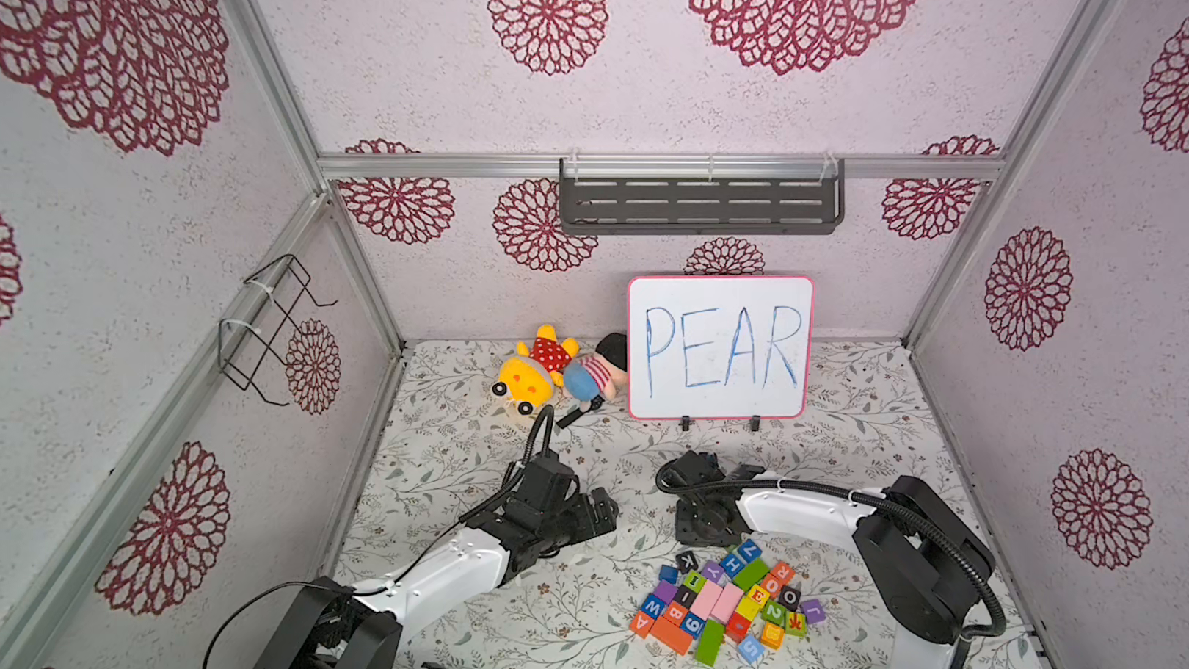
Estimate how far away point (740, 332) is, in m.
1.032
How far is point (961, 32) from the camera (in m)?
0.811
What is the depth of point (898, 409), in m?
1.125
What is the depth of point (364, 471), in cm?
104.9
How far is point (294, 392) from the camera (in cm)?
92.0
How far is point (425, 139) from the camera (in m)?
0.923
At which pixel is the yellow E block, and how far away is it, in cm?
(750, 606), 84.4 cm
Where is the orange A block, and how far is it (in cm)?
(641, 623), 83.6 cm
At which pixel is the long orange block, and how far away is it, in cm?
(668, 633), 83.4 cm
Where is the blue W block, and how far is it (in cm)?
(652, 606), 85.6 cm
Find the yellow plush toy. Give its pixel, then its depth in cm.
(528, 379), 107.6 cm
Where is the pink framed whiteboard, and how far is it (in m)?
(699, 346), 1.034 m
